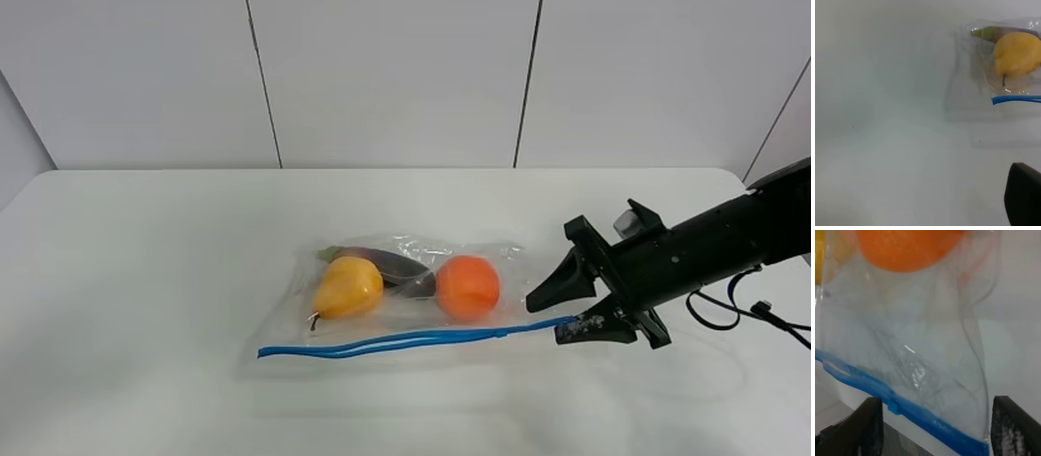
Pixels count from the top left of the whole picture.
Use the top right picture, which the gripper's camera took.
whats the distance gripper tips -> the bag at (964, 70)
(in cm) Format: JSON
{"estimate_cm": 41.2}
